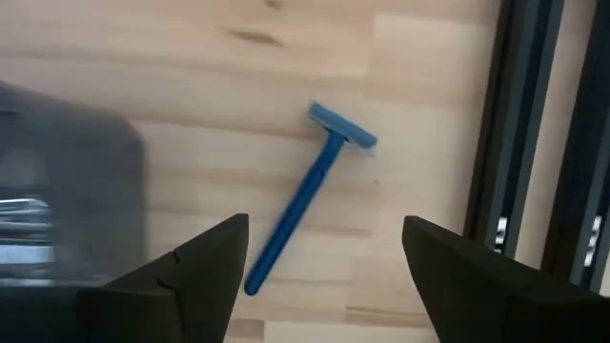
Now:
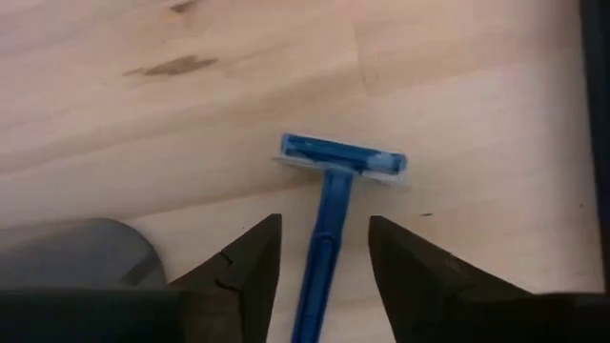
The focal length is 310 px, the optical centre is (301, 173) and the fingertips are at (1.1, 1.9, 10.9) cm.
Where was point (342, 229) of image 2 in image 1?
[328, 168]
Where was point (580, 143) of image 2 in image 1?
[468, 162]
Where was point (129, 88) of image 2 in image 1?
[217, 37]
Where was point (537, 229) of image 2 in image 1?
[433, 201]
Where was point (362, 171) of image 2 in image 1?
[349, 140]
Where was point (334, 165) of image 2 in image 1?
[336, 129]
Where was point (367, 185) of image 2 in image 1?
[348, 150]
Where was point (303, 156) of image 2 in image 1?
[319, 118]
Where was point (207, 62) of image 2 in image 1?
[274, 40]
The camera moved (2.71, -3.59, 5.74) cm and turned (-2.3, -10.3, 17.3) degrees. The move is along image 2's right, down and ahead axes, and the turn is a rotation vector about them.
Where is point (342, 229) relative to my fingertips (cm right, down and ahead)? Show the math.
Match in image 1: (328, 168)
Lens distortion: small
Without the rotation = (328, 168) rotated by (2.3, 10.3, -17.3) degrees = (380, 139)
Parallax in y = 139 - 229 = -90 px
Pixels from centre = 139 - 173 = -34 px
Depth = (focal length * move down - pixels from centre * move ahead) / parallax = (310 * (-3.59) - (-34) * 5.74) / (-90) = (-1112.9 - (-195.16)) / (-90) = -917.74 / (-90) = 10.2 cm
Right of the camera = (x - centre x) * depth / focal length = (342 - 301) * 10.2 / 310 = 1.3 cm
Down from the camera = (y - centre y) * depth / focal length = (229 - 173) * 10.2 / 310 = 1.8 cm
Offset = (right, down, depth) - fingertips = (1.3, 1.8, 10.2) - (1.1, 1.9, 10.9) = (0.2, -0.1, -0.7) cm
Would the fingertips close on that exact spot? yes
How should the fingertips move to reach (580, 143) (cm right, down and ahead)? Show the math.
Match in image 1: (468, 162)
Lens distortion: small
Without the rotation = (468, 162) rotated by (2.3, 10.3, -17.3) degrees = (534, 83)
Parallax in y = 83 - 143 = -60 px
Pixels from centre = 83 - 173 = -90 px
Depth = (focal length * move down - pixels from centre * move ahead) / parallax = (310 * (-3.59) - (-90) * 5.74) / (-60) = (-1112.9 - (-516.6)) / (-60) = -596.3 / (-60) = 9.9 cm
Right of the camera = (x - centre x) * depth / focal length = (580 - 301) * 9.9 / 310 = 8.9 cm
Down from the camera = (y - centre y) * depth / focal length = (143 - 173) * 9.9 / 310 = -1.0 cm
Offset = (right, down, depth) - fingertips = (8.9, -1.0, 9.9) - (1.1, 1.9, 10.9) = (7.8, -2.9, -1.0) cm
Would the fingertips close on that exact spot? no
